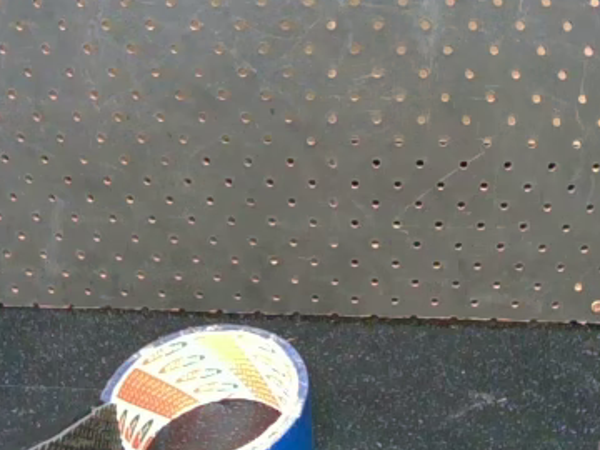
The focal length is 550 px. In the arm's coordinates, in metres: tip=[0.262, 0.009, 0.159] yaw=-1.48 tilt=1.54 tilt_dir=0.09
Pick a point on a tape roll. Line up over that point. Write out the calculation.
Tape roll: pixel (212, 425)
Spot straight below the gripper: below the image
Error right in the image: about -0.081 m
Error up in the image: about 0.126 m
Image right, in the arm's axes = (cos(yaw), sin(yaw)) = (cos(-1.48), sin(-1.48)) = (0.091, -0.996)
Image up, in the arm's axes = (-sin(yaw), cos(yaw)) = (0.996, 0.091)
Move = error right * image right + error up * image up = -0.081 * (0.091, -0.996) + 0.126 * (0.996, 0.091) = (0.118, 0.092) m
New position = tip + move = (0.262, 0.009) + (0.118, 0.092) = (0.380, 0.101) m
Length of the move = sqrt(0.118^2 + 0.092^2) = 0.150 m
Lined up already (within 0.02 m)? 0.150 >= 0.02, so no
